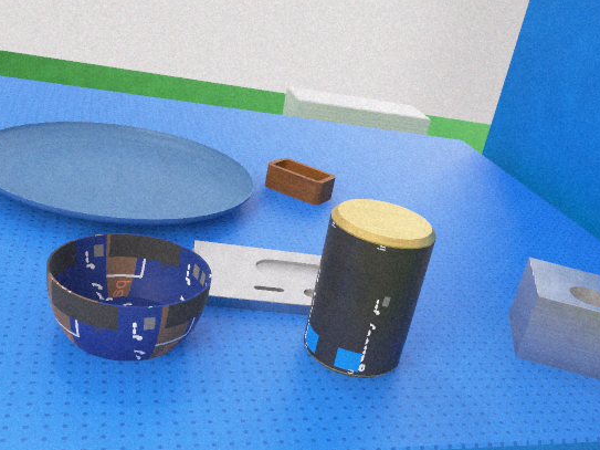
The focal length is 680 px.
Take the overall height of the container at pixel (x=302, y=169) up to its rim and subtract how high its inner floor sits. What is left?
2.1 centimeters

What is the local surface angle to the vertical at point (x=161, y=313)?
1 degree

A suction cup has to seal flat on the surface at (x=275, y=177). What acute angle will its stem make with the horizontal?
0 degrees

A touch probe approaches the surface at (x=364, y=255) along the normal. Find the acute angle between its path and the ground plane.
0 degrees

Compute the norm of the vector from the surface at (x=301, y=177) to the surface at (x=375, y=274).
34.7 centimeters

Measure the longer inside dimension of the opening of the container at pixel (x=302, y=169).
6.1 centimeters

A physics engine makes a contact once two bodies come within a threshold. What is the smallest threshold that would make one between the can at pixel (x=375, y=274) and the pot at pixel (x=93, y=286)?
7.2 centimeters

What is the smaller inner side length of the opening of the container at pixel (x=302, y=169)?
3.3 centimeters

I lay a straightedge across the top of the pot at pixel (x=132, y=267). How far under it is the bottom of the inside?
4.6 centimeters

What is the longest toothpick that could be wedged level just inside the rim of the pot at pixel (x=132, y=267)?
10.1 centimeters

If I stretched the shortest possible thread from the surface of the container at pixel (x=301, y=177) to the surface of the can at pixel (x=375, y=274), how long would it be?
25.8 centimeters

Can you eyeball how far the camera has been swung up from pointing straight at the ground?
68 degrees

